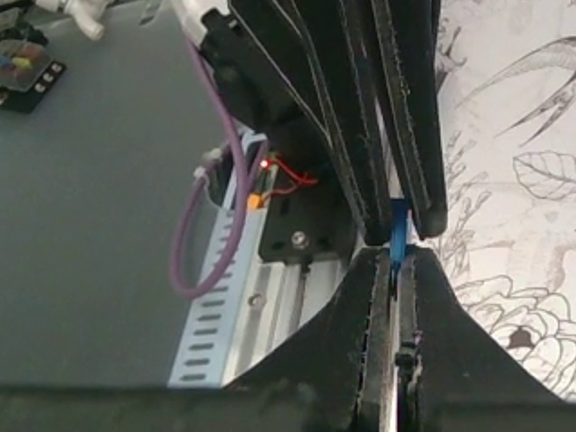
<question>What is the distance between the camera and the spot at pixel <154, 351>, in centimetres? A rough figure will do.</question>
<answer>about 51cm</answer>
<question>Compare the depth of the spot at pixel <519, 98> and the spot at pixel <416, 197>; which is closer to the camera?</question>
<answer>the spot at pixel <416, 197></answer>
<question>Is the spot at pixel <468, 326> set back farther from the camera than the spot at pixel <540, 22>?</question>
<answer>nope</answer>
